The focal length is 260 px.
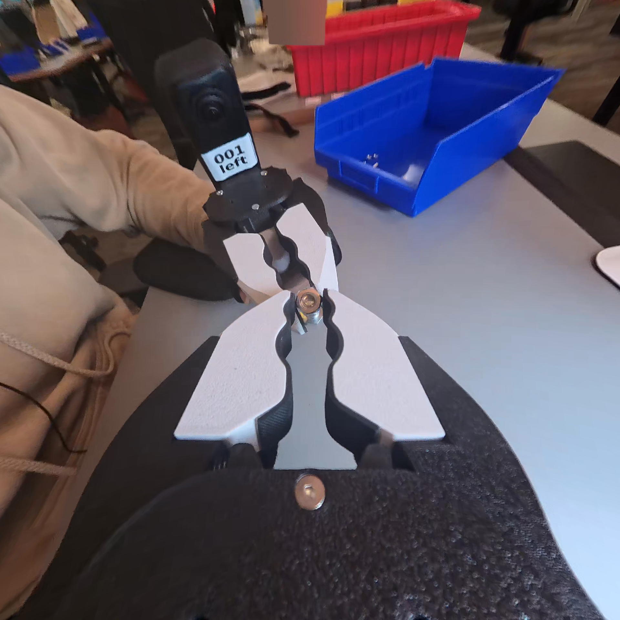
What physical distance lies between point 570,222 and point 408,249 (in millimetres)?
205

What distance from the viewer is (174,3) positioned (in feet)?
2.85

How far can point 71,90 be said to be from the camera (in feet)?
8.74

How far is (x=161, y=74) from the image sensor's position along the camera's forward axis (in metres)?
0.15

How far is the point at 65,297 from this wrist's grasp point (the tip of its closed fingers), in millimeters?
281

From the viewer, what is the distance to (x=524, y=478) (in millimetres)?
55

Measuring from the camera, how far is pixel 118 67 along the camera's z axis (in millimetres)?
3415

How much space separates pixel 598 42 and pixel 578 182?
4866 mm

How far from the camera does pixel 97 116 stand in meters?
2.65

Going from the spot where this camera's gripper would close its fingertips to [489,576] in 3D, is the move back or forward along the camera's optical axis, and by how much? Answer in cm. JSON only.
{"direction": "back", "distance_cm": 10.4}

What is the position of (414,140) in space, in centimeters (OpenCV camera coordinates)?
(20.2, -32.9, 50.5)

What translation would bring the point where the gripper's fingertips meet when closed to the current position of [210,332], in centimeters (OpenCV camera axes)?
(-11.2, 3.3, 15.0)

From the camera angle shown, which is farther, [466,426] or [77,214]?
[77,214]

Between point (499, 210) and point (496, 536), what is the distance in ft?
1.40

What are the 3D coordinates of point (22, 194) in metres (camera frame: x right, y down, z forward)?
(-0.314, -0.126, 0.283)

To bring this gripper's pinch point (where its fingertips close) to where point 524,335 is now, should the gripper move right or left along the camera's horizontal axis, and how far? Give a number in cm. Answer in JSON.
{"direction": "right", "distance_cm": 20.5}

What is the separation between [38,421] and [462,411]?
30.5cm

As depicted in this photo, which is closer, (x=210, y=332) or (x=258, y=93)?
(x=210, y=332)

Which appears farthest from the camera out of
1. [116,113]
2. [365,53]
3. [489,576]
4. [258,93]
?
[116,113]

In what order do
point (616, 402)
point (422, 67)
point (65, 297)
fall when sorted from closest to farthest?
point (616, 402) < point (65, 297) < point (422, 67)

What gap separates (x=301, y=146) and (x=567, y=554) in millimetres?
657

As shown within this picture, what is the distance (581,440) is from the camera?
19.6 centimetres

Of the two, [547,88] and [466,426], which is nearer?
[466,426]

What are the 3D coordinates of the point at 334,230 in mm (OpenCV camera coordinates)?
(35, -115, 375)

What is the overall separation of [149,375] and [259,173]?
0.23 m

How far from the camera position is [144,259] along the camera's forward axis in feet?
1.16

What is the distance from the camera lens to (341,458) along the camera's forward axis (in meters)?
0.21
